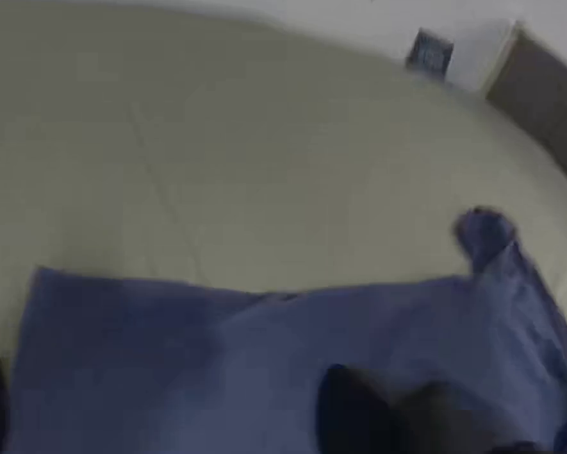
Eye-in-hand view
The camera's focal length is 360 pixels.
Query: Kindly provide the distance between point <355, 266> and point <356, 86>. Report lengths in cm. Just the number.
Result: 43
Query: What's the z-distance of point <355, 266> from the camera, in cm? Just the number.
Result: 33
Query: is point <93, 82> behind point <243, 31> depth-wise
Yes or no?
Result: no
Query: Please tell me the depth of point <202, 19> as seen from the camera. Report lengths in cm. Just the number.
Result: 62
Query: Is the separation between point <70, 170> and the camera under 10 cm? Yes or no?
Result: no
